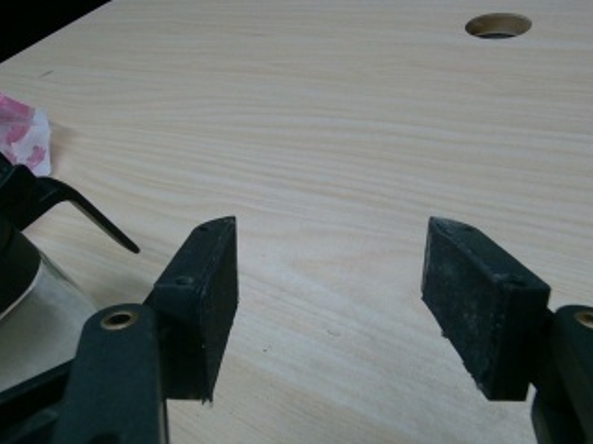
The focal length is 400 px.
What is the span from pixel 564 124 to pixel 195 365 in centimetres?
25.2

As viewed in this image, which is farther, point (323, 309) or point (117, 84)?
point (117, 84)

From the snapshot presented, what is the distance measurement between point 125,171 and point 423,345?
0.23 meters

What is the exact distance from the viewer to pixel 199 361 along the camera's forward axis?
7.2 cm

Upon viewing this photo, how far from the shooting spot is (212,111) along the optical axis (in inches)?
12.57

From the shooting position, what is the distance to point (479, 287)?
77mm

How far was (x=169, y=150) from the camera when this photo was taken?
0.29 m

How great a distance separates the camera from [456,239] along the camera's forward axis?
3.44 inches

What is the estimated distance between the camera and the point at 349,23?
38.6 cm

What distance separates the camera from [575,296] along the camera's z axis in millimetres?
163

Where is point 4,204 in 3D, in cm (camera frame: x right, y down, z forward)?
(-10.1, -0.6, 13.9)

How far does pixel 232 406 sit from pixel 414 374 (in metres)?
0.07

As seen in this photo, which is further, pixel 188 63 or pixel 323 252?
pixel 188 63

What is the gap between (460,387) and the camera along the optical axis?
14.8 centimetres

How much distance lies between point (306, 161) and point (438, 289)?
17.1 cm

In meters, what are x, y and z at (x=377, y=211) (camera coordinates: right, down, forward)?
(0.043, -0.005, 0.214)

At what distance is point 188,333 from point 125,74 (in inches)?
15.74

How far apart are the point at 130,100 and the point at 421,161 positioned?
26.5 centimetres

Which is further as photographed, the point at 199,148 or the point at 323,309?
the point at 199,148

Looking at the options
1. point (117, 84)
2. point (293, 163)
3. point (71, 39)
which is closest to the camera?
point (293, 163)

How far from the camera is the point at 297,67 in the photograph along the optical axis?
1.124ft

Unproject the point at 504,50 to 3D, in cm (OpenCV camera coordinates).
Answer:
(15.7, -12.9, 30.0)

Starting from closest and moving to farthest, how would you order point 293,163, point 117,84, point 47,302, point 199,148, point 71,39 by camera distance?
point 47,302
point 293,163
point 199,148
point 117,84
point 71,39
